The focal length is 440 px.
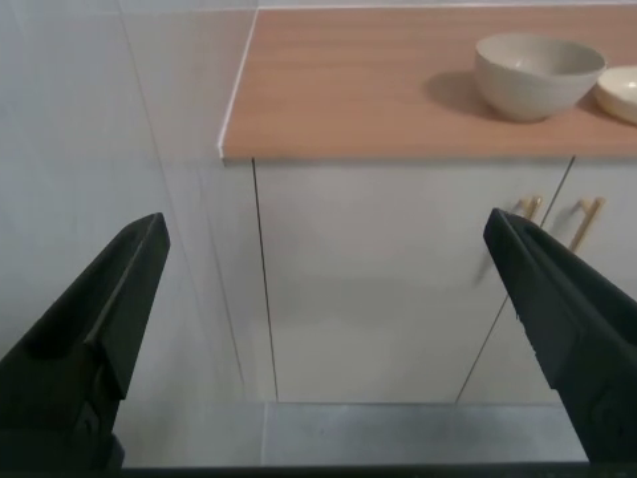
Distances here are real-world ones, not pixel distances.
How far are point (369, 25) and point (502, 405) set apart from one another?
88.0cm

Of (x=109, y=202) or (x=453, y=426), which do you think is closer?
(x=109, y=202)

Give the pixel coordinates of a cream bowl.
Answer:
(538, 73)

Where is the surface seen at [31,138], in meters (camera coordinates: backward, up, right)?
(-0.161, 0.039, -0.112)

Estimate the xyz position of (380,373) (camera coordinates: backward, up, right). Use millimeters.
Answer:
(-884, -275, 125)

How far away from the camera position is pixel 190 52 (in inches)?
15.01

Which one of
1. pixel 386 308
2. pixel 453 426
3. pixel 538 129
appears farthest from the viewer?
pixel 453 426

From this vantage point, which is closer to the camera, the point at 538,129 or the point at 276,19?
the point at 538,129

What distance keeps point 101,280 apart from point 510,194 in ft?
1.80

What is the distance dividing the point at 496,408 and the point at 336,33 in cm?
91.5

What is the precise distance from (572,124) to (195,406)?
52.6cm

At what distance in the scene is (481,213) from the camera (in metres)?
0.57

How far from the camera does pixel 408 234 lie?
0.60m

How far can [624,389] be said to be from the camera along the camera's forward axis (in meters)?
0.07

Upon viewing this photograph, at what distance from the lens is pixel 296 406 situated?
103.9 centimetres

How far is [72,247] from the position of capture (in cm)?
19.3

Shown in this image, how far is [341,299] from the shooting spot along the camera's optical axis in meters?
0.70

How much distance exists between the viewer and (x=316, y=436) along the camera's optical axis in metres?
1.00
